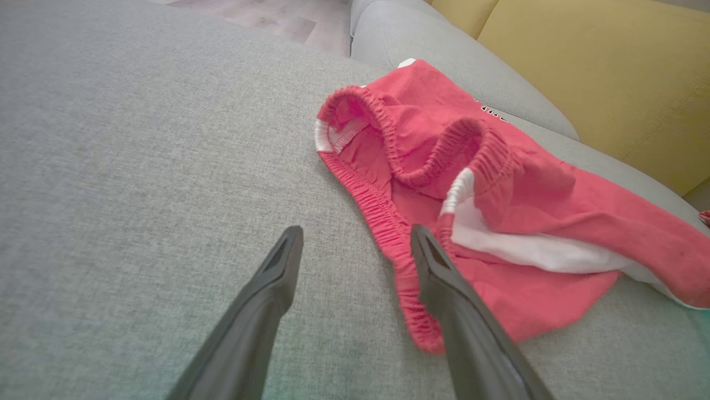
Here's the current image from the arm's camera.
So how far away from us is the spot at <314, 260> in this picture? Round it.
0.13 m
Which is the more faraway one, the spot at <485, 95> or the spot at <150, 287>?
the spot at <485, 95>
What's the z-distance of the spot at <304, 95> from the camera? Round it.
0.22 m
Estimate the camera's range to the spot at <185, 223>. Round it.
0.12 m
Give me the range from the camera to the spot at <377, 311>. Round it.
0.12 m
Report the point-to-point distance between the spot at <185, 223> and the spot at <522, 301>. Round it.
0.17 m
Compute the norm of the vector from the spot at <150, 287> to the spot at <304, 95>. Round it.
0.18 m
